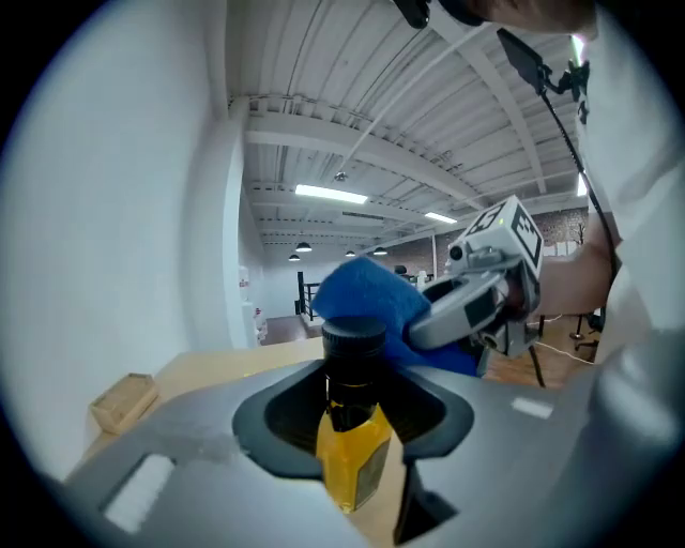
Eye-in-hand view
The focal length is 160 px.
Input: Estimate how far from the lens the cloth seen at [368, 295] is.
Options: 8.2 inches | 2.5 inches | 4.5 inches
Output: 4.5 inches
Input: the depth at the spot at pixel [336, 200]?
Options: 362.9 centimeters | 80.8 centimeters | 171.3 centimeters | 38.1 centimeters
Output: 362.9 centimeters
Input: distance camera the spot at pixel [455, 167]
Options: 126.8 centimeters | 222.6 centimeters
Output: 222.6 centimeters
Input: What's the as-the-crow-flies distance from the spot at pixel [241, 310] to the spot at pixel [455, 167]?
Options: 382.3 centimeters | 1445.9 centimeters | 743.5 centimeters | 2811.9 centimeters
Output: 382.3 centimeters
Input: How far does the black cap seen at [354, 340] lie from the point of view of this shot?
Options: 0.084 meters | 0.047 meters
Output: 0.084 meters
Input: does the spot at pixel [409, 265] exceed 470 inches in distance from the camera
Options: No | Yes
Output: No
